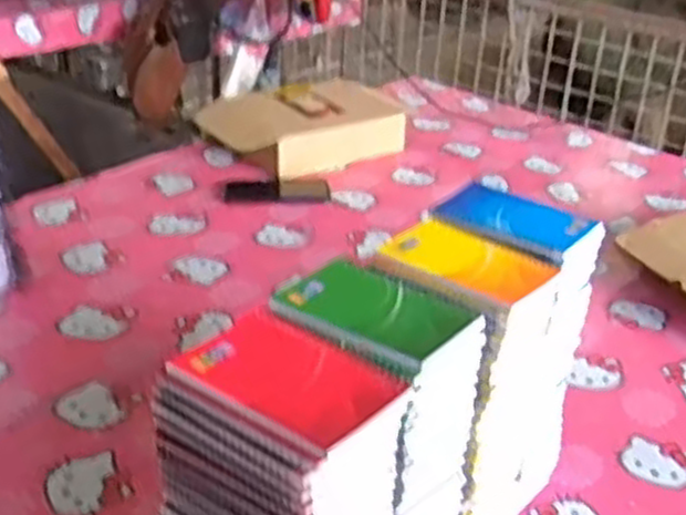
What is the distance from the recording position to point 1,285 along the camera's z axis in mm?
1205

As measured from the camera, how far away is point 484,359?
651mm

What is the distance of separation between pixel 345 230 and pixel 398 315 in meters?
0.783

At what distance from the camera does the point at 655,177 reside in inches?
65.71

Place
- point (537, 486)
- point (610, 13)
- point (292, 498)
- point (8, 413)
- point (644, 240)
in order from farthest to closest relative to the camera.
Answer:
point (610, 13), point (644, 240), point (8, 413), point (537, 486), point (292, 498)

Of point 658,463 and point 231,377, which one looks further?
point 658,463

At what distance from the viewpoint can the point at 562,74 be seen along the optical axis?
192.0 cm

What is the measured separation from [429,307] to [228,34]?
1.953 meters

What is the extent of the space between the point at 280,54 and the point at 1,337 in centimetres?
144.5

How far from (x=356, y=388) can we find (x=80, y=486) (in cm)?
45.0

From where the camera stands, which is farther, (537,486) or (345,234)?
(345,234)

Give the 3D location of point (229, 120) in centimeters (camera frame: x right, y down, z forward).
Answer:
(-19.9, -24.5, 164.5)

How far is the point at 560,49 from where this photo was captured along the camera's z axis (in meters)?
1.901

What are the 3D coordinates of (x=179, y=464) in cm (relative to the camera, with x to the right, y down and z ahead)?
(-10.5, 13.5, 58.8)

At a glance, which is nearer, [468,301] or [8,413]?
[468,301]

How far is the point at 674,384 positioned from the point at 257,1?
5.441 feet

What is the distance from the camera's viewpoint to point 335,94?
168.3 cm

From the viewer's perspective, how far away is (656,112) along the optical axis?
1841mm

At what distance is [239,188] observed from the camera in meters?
1.543

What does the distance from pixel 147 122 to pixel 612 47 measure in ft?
4.940

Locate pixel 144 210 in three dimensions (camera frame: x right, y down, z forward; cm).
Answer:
(-30.7, -7.1, 144.9)

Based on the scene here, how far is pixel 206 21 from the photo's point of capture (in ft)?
8.232

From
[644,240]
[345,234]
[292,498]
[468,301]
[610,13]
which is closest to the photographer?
[292,498]
